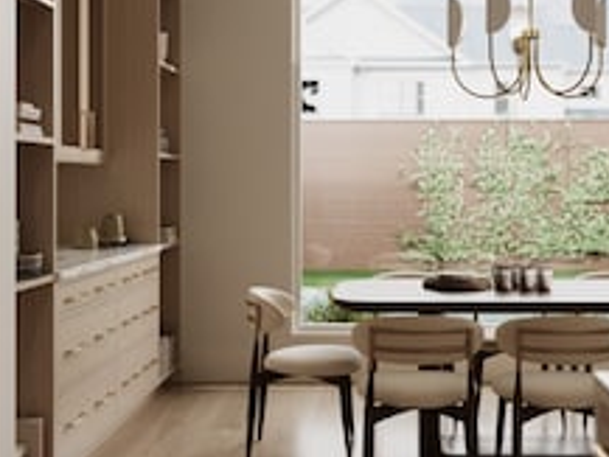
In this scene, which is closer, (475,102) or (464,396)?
(464,396)

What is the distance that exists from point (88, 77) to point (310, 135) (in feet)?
5.40

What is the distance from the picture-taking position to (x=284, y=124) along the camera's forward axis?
6.55 m

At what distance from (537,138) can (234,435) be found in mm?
2705

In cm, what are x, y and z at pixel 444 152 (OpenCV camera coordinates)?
(88, -47, 672)

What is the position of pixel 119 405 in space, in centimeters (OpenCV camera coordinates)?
(-83, 80, 505)

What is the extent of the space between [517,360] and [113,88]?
2.86 m

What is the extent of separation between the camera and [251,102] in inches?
258

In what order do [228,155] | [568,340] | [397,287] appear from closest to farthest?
1. [568,340]
2. [397,287]
3. [228,155]

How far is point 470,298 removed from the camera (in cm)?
450

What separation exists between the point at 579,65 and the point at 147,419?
323cm

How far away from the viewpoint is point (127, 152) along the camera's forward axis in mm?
5856

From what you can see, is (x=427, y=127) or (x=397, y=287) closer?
(x=397, y=287)

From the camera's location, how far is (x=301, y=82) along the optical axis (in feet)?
21.9

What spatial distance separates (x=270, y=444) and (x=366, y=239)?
1.99m

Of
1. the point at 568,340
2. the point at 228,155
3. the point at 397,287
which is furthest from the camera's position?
the point at 228,155

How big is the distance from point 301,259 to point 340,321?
1.49 ft

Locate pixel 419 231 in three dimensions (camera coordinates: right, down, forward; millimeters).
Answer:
(719, 15, 6740)

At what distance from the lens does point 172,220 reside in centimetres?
658

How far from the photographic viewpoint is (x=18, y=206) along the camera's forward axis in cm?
412

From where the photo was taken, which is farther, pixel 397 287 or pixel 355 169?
pixel 355 169

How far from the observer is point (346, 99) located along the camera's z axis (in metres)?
6.73

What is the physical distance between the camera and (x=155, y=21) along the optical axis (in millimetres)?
5876
